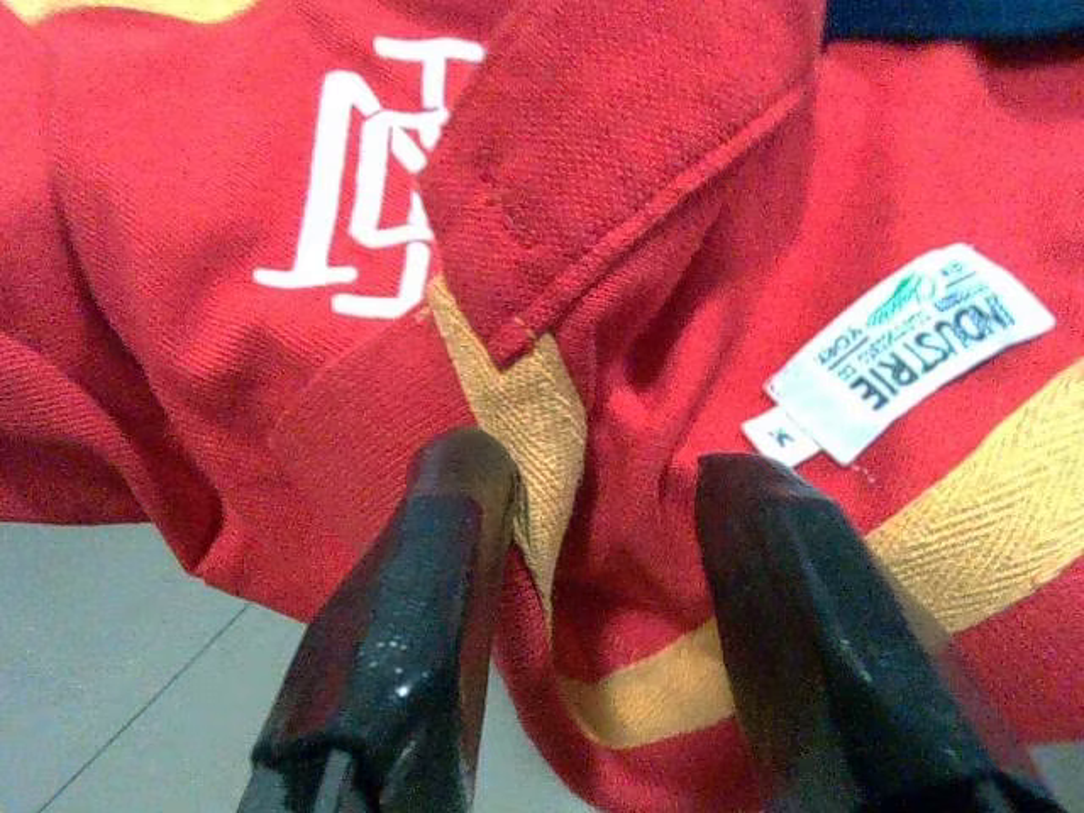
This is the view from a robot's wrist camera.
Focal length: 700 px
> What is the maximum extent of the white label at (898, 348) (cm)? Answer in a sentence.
That's around 4.0 centimeters.
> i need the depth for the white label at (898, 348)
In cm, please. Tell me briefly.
10.6 centimeters.
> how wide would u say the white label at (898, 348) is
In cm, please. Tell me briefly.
1.9 centimeters or so.
